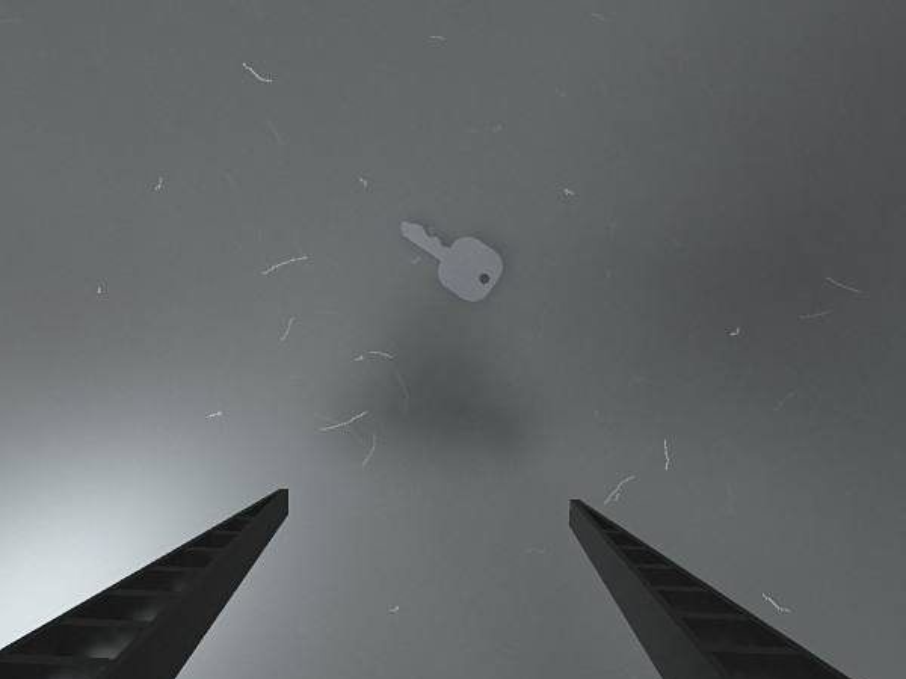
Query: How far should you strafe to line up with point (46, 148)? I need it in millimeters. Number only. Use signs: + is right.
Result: -149
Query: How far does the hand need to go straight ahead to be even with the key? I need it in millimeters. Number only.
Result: 41
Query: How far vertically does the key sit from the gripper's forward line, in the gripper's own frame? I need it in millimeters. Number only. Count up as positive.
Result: 79
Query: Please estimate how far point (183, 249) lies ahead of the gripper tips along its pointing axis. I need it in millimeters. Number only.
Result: 44
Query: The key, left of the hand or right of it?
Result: right
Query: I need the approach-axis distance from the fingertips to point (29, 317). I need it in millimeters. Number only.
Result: 44
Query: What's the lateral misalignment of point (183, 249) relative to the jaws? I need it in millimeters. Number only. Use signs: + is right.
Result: -96
